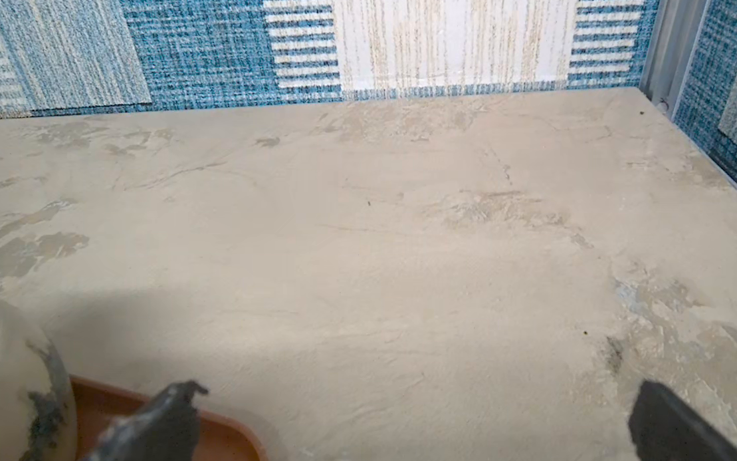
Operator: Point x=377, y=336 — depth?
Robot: around 25.4cm
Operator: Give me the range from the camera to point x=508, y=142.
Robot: around 37.6cm
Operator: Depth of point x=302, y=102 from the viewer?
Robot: around 50.3cm
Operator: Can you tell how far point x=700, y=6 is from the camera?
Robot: around 38.2cm
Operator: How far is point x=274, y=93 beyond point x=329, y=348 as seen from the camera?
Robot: around 24.6cm
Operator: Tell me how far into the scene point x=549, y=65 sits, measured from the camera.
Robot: around 45.7cm
